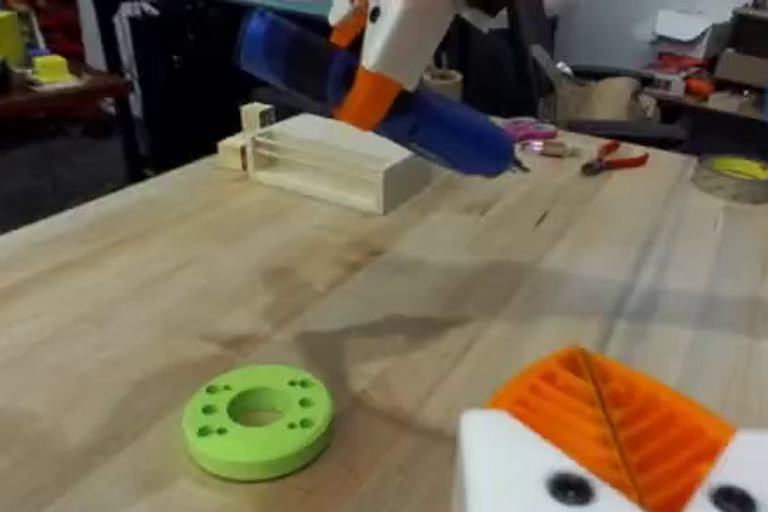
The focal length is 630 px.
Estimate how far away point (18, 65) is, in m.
1.443
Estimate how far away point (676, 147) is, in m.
1.239
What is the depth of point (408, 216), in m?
0.681
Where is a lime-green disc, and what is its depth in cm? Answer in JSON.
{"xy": [255, 424], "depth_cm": 39.7}
